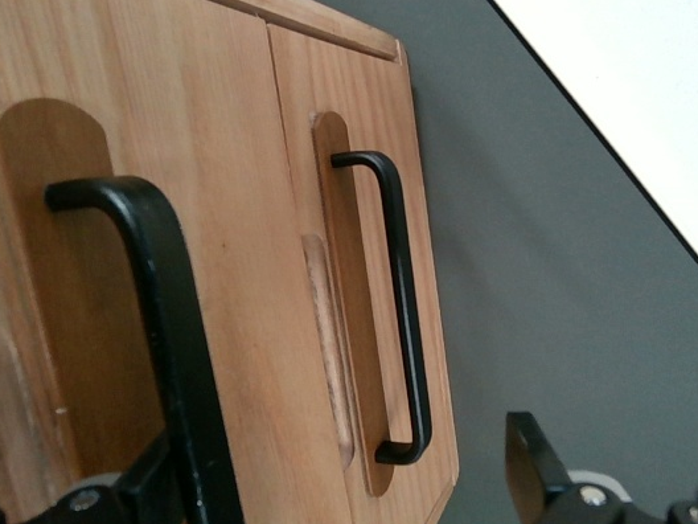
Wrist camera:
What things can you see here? Wooden cabinet, black handles, brown backing strips, grey surface, gripper parts
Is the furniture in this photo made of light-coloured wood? Yes, it has a light wood finish with visible grain.
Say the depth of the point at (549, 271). Somewhere near 13.6 inches.
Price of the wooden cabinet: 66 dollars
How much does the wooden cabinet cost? 66 dollars
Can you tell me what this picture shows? A close, tilted view of a wooden cabinet with curved black handles against a plain grey surface, with parts of a dark gripper at the bottom edge.
